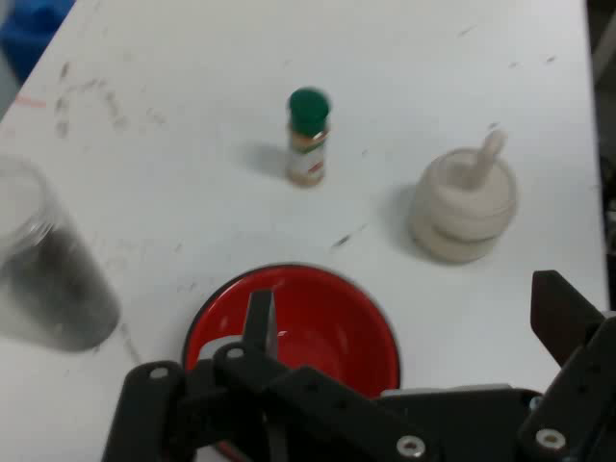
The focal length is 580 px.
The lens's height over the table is 46cm.
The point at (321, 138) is 7cm above the table.
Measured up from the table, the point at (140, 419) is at 35cm.
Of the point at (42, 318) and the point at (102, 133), the point at (42, 318) is higher.
